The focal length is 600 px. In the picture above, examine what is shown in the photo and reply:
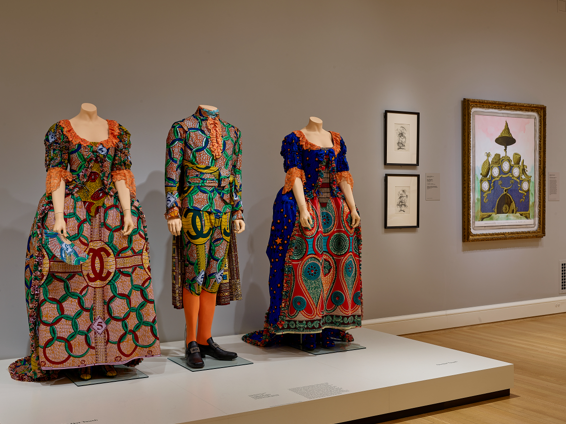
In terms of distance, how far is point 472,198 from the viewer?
5.85m

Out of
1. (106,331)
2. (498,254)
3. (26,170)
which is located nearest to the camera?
(106,331)

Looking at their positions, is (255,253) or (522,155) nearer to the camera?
(255,253)

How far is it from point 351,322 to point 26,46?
2.86 meters

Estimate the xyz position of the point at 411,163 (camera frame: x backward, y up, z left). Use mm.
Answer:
(-5497, 443, -1175)

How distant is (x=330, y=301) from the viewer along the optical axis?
13.6 ft

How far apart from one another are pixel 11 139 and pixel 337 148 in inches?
85.9

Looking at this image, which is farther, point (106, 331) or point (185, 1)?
point (185, 1)

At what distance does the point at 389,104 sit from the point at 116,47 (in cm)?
244

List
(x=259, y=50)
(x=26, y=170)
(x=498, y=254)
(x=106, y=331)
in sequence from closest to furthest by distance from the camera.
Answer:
1. (x=106, y=331)
2. (x=26, y=170)
3. (x=259, y=50)
4. (x=498, y=254)

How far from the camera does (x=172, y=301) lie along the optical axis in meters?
4.11

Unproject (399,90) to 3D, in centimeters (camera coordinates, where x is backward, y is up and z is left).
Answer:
(-546, 110, -106)

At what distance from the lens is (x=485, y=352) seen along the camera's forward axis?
184 inches

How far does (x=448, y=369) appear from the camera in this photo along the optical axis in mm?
3611

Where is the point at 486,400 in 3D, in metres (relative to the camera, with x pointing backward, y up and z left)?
(-3.63, -1.13, -1.23)

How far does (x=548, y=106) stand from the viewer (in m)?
6.37

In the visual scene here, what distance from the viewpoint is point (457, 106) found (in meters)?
5.77

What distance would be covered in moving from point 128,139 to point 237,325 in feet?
6.13

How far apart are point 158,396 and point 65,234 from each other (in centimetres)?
100

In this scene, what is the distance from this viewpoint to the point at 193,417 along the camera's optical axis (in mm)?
2746

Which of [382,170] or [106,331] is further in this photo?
[382,170]

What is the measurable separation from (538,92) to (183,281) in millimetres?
4461

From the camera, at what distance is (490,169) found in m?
5.93
